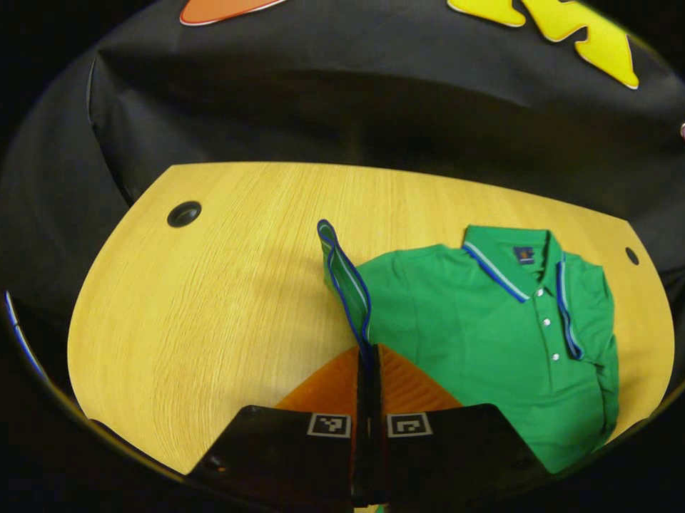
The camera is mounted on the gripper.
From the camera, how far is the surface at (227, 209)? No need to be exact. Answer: 10 inches
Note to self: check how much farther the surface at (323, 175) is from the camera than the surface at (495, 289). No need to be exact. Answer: 4 inches
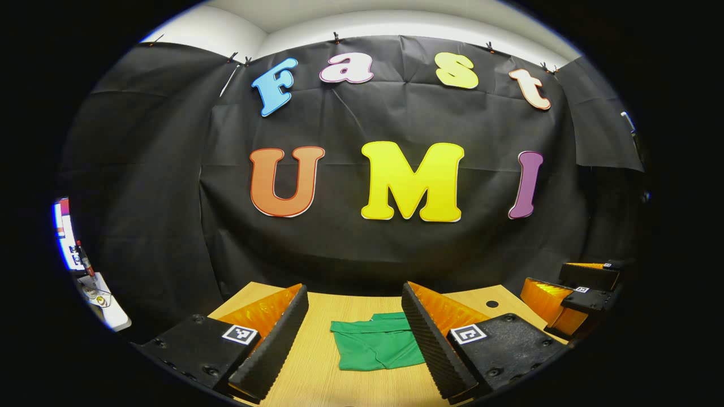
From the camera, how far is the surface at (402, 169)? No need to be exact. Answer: 21 inches
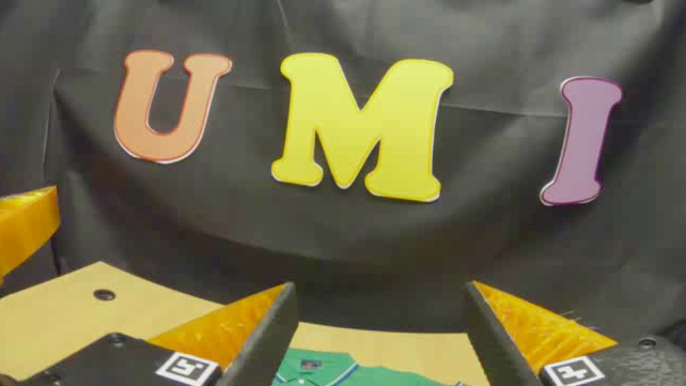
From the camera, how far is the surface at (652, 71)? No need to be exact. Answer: 21 inches
